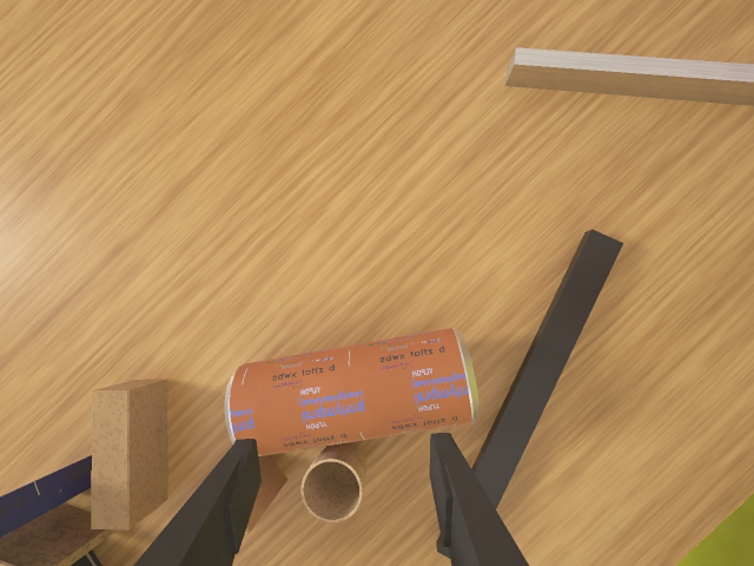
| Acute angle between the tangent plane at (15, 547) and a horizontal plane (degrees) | 90 |
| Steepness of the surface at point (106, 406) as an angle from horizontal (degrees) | 0 |
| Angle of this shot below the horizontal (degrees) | 84 |
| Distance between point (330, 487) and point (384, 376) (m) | 0.095 |
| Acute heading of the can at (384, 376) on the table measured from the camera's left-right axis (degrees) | 10 |
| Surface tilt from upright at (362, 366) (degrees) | 52 |
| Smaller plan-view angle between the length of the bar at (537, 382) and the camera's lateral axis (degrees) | 64 |
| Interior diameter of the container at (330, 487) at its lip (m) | 0.031 |
